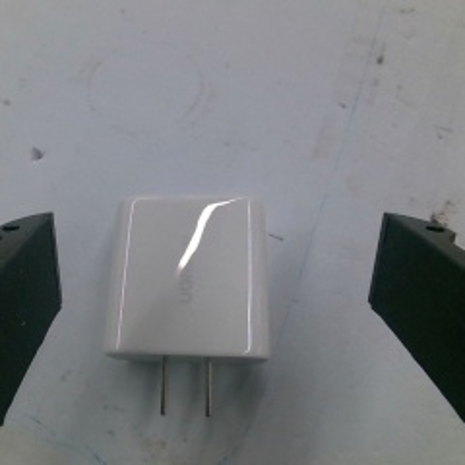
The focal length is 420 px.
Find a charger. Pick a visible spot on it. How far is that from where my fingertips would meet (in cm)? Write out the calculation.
Where the fingertips would meet: pixel (214, 260), depth ≈ 11.4 cm
Charger: pixel (188, 281), depth ≈ 12.1 cm
Forward = object depth − fingertip depth = 12.1 − 11.4 = 0.7 cm
Right of the fingertips ≈ -0.7 cm
Down from the fingertips ≈ 0.7 cm
Total distance = √(forward² + right² + down²) = √(0.7² + (-0.7)² + 0.7²) = 1.2 cm
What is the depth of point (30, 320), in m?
0.089
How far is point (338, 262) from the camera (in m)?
0.147
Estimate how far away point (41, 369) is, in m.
0.141
